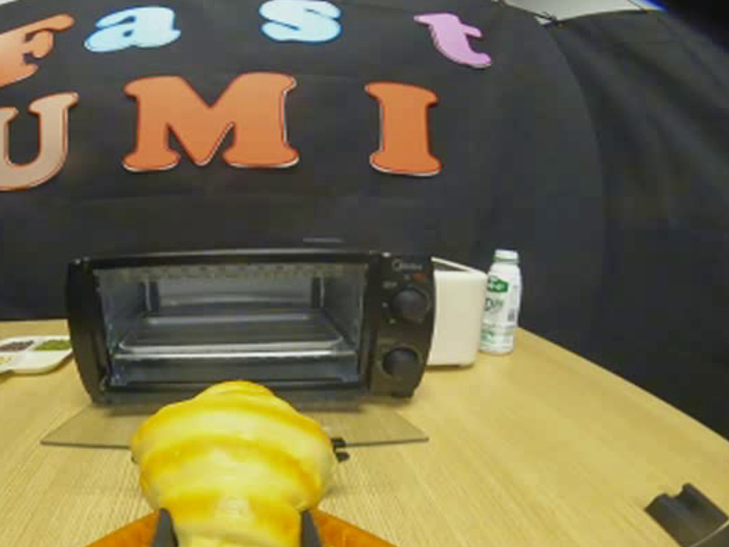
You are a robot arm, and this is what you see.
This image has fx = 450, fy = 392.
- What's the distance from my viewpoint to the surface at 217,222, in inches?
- 37 inches
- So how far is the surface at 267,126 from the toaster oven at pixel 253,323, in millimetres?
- 619 millimetres
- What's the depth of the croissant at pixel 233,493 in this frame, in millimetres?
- 116 millimetres
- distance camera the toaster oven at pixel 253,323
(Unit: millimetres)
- 519 millimetres
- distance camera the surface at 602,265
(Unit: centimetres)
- 116 centimetres
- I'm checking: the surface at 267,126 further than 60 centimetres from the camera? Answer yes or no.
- yes
